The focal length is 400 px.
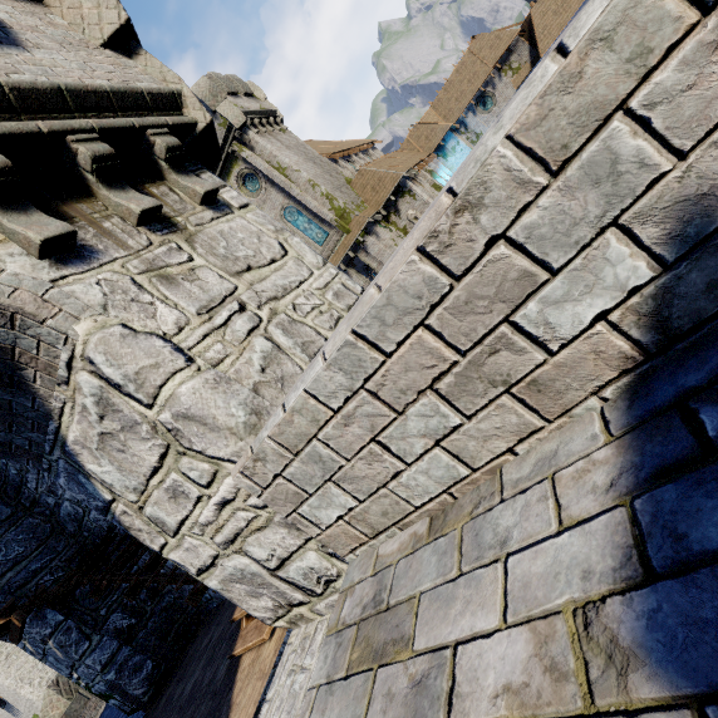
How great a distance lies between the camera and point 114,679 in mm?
7419

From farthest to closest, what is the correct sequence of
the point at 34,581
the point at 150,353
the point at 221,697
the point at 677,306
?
the point at 34,581 → the point at 221,697 → the point at 150,353 → the point at 677,306

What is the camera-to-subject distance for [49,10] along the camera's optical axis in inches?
179

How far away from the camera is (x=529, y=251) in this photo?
1441 mm

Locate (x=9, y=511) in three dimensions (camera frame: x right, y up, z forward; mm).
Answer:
(-7208, -3133, 8121)

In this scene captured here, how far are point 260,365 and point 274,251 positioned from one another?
1899mm

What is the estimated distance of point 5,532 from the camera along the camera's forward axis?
312 inches

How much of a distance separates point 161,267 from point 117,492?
209 centimetres

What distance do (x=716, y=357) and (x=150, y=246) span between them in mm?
4029

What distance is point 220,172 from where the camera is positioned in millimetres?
28761

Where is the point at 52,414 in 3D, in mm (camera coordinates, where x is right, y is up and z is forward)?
(-2537, -458, 3256)

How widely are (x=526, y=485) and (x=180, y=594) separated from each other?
932cm

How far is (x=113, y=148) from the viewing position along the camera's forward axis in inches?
159

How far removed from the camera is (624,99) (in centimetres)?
116

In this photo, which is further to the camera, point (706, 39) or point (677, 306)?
point (677, 306)

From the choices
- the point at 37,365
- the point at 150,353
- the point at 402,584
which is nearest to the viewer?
the point at 402,584

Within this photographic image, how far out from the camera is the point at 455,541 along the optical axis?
1.95 m

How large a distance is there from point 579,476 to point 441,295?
864 mm

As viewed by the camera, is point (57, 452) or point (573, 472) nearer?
point (573, 472)

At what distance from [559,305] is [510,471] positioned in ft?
2.70

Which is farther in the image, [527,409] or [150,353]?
[150,353]

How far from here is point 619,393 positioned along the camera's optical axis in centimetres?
162

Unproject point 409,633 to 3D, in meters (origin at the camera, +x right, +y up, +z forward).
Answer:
(0.23, -1.22, 1.82)
